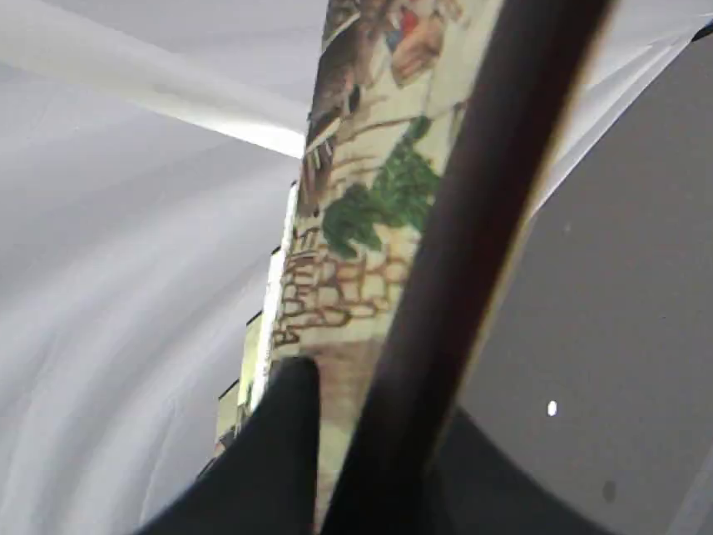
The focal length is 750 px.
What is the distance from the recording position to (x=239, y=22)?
3.774ft

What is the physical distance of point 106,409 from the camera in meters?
1.41

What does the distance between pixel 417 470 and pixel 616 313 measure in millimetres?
3483

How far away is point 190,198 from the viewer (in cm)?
128.7

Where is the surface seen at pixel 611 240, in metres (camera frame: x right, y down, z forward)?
(1.135, -0.124, 3.376)

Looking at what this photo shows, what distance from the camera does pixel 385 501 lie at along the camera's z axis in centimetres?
9.6

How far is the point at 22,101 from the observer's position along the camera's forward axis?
1.12 meters

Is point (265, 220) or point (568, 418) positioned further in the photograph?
point (568, 418)

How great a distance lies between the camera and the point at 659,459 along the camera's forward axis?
3.27 m

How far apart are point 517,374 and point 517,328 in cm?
22.8

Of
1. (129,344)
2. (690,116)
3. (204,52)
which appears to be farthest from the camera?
(690,116)

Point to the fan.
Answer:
(380,227)

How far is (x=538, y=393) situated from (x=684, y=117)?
1.42 m

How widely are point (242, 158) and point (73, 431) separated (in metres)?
0.61

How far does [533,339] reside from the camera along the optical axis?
3.66 metres

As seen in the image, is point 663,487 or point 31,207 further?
point 663,487

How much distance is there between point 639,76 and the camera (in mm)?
1387

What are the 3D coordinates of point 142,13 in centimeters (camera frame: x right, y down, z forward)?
(-31.6, -37.5, 108.9)
